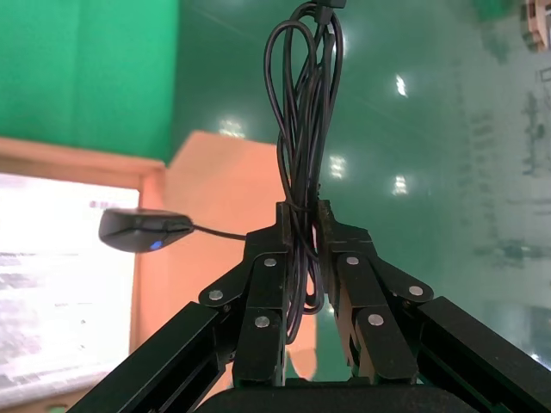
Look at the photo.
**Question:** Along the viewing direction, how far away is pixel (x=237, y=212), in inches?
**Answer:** It's about 17.5 inches away.

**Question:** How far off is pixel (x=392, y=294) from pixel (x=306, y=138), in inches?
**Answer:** Straight line: 2.7 inches.

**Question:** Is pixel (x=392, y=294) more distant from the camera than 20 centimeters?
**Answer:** No

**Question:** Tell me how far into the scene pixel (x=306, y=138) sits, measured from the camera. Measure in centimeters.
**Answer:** I'd estimate 14.4 centimeters.

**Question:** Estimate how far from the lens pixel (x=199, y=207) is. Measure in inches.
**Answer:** Estimated at 16.3 inches.

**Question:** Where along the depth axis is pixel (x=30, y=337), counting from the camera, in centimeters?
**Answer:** That's 34.4 centimeters.

